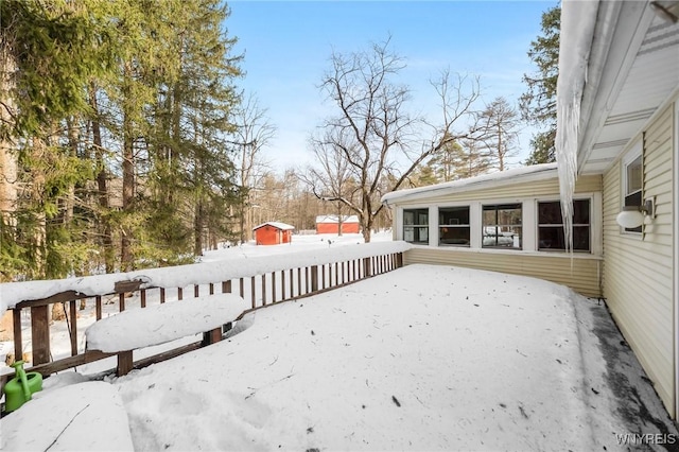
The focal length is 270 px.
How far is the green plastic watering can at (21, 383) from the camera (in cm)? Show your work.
Edge pixels: (23, 363), (5, 412)
True size ≈ 36.0 cm
Apparent size = sqrt((23 - 5)^2 + (412 - 363)^2) = 52 px
Depth = focal length * true size / apparent size = 270 * 36.0 / 52 = 186.9 cm
